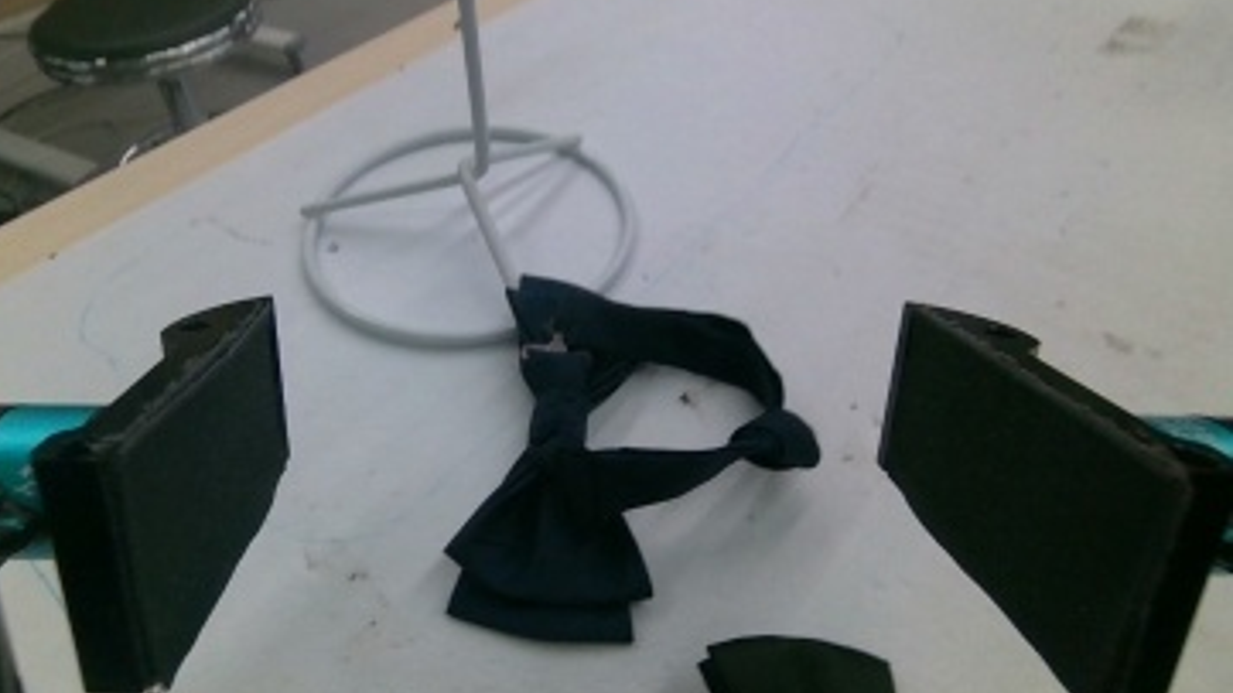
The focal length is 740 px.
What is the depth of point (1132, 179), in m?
0.30
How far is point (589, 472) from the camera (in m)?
0.19
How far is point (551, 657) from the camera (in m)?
0.19
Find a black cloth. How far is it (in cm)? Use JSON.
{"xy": [541, 547], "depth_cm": 19.6}
